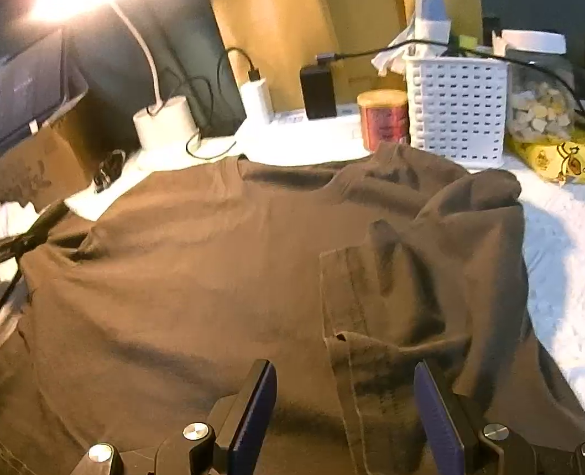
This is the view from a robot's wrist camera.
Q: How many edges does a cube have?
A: Twelve edges
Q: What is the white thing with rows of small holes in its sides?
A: It is a basket.
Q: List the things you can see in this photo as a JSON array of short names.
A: ["brown garment", "white basket", "red container", "clear container", "yellow packet", "black box-shaped object", "black cables", "white cylindrical base", "dark gripper fingers"]
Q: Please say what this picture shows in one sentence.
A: A brown garment is spread over a white surface in front of a gripper, with a basket, containers and cables behind it.
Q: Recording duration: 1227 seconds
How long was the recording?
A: The recording lasted 1227 seconds.
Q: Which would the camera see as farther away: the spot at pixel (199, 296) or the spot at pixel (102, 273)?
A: spot at pixel (102, 273)
